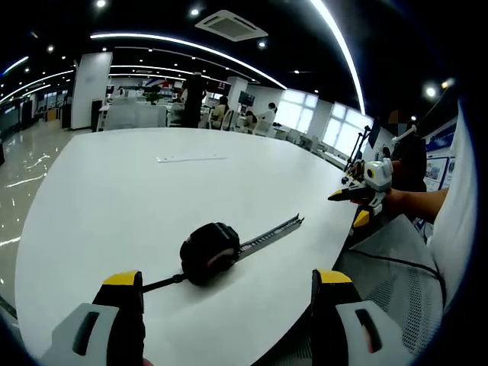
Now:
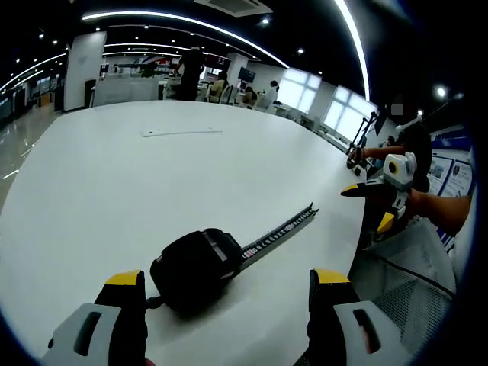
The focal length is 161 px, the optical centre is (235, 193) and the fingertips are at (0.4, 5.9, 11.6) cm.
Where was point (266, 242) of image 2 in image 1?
[259, 241]
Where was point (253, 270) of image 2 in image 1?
[249, 259]
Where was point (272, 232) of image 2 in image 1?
[264, 234]
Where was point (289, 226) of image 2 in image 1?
[278, 231]
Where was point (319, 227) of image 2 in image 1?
[305, 232]
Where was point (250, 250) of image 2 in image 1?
[247, 246]
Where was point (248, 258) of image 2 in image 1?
[245, 251]
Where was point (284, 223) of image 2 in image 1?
[274, 228]
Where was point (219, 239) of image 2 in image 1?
[224, 229]
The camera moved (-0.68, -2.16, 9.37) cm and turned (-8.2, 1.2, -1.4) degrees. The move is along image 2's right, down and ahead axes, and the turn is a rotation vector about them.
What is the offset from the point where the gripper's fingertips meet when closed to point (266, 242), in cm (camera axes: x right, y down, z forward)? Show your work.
In image 1: (259, 241)
Lens distortion: small
Corrected for the turn = (259, 241) rotated by (8.2, -1.2, 1.4) degrees = (254, 217)
Shift in y = 217 - 242 = -25 px
Pixels from centre = 217 - 193 = 24 px
Depth = (focal length × move down - pixels from centre × move ahead) / shift = (161 × (-2.16) - 24 × 9.37) / (-25) = (-347.76 - 224.88) / (-25) = -572.64 / (-25) = 22.9 cm
Right of the camera ≈ 4.6 cm
Down from the camera ≈ 7.4 cm
Offset = (right, down, depth) - fingertips = (4.6, 7.4, 22.9) - (0.4, 5.9, 11.6) = (4.2, 1.5, 11.3) cm
If I closed now, would that point be between the fingertips? no
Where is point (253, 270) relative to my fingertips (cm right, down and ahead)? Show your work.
In image 1: (249, 259)
Lens distortion: small
Corrected for the turn = (249, 259) rotated by (8.2, -1.2, 1.4) degrees = (244, 234)
Shift in y = 234 - 270 = -36 px
Pixels from centre = 234 - 193 = 41 px
Depth = (focal length × move down - pixels from centre × move ahead) / shift = (161 × (-2.16) - 41 × 9.37) / (-36) = (-347.76 - 384.17) / (-36) = -731.93 / (-36) = 20.3 cm
Right of the camera ≈ 2.5 cm
Down from the camera ≈ 10.6 cm
Offset = (right, down, depth) - fingertips = (2.5, 10.6, 20.3) - (0.4, 5.9, 11.6) = (2.1, 4.7, 8.7) cm
If I closed now, would that point be between the fingertips? no
